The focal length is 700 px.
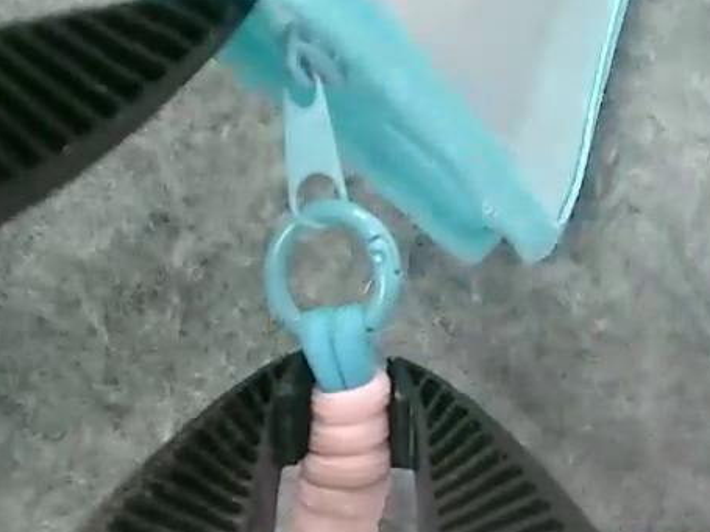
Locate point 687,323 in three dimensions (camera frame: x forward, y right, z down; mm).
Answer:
(212, 103, 18)

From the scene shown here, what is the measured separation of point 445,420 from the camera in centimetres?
11.2

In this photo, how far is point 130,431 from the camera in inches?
8.13

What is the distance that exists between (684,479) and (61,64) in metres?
0.202

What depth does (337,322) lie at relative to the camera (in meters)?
0.120

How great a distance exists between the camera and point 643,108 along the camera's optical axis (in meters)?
0.216

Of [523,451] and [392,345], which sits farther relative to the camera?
[392,345]

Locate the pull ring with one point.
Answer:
[331,266]

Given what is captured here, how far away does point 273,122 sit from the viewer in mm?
213

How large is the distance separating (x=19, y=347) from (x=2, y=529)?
51 millimetres

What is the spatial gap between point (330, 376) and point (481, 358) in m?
0.099

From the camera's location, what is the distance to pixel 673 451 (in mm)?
210

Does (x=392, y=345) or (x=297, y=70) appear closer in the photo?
(x=297, y=70)

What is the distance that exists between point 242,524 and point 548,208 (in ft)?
0.476

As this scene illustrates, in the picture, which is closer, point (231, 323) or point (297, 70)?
point (297, 70)

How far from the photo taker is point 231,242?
21.0cm

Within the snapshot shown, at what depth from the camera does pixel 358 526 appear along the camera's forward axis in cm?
12.6

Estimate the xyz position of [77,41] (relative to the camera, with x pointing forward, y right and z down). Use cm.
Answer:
(9.3, -3.5, -2.9)
